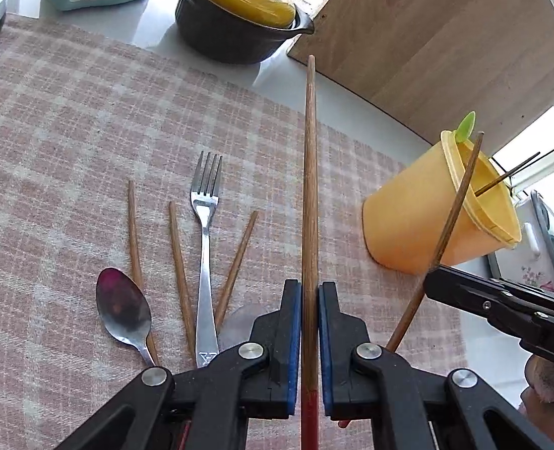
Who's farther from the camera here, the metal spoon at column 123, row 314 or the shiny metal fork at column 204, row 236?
The shiny metal fork.
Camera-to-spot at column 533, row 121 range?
0.517 meters.
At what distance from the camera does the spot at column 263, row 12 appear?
0.286 meters.
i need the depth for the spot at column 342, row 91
0.476 meters.
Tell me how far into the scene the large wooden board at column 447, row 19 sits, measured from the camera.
0.357 meters.
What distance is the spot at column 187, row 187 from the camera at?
0.255 meters.
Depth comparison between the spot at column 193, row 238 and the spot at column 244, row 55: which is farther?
The spot at column 244, row 55.
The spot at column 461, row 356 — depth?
0.357 meters.
